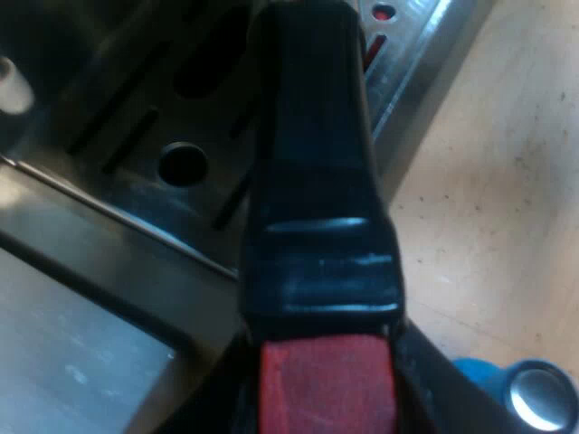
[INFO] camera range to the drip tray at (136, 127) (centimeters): 21.7
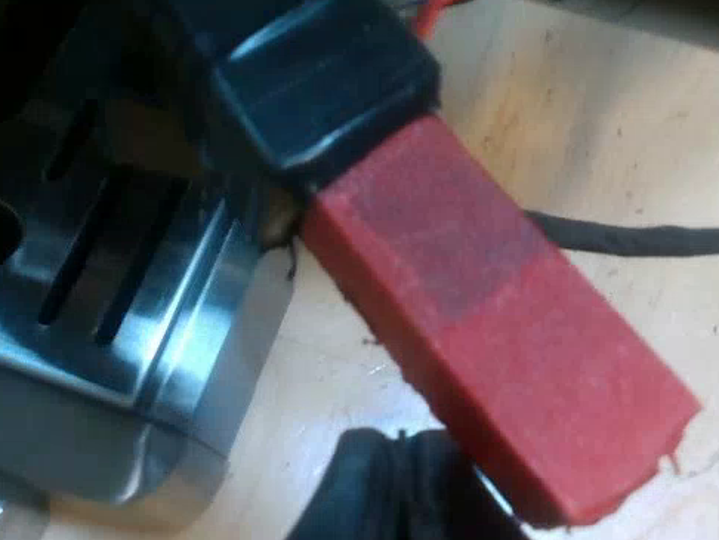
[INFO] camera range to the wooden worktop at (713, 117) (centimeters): 34.6
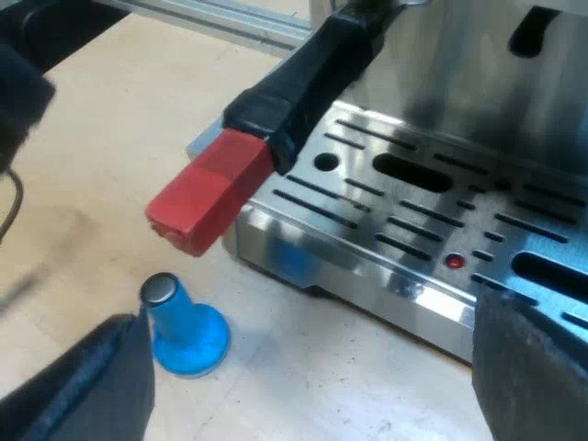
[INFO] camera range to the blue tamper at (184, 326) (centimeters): 34.1
